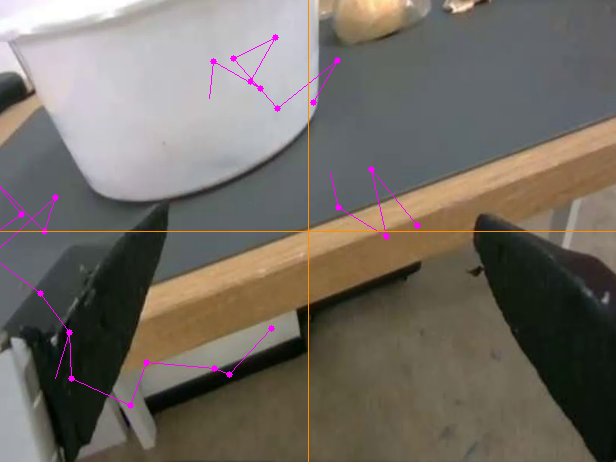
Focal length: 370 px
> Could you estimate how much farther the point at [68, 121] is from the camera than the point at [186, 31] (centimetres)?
3.4 centimeters
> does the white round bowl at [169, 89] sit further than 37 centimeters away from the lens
No
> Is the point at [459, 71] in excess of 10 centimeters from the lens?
Yes
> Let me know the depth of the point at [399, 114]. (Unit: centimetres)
27.0 centimeters
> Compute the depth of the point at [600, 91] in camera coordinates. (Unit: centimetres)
24.0 centimeters
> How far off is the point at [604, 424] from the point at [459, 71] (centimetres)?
26.6 centimeters
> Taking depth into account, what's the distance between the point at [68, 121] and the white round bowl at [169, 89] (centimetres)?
7.3 centimeters
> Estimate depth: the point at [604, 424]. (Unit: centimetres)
7.9 centimeters
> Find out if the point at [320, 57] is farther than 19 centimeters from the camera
Yes
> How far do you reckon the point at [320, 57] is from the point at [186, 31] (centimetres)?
23.4 centimeters
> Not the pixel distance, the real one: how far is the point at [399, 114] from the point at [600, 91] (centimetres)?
12.2 centimeters
